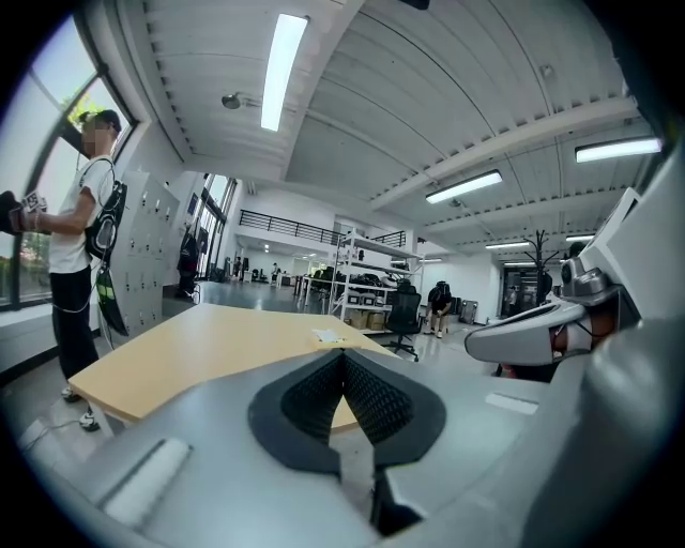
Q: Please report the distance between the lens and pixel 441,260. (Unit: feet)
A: It's roughly 18.7 ft from the lens.
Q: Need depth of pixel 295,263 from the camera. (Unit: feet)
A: Roughly 17.7 ft.
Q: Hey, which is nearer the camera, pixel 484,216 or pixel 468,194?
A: Going with pixel 468,194.
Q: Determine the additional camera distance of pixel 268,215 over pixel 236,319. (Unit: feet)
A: 12.1 ft behind.
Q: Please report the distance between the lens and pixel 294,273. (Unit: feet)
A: Maybe 17.7 ft.
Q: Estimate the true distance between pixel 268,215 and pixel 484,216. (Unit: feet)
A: Around 18.1 ft.
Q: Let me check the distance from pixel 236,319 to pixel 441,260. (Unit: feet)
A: 21.8 ft or so.
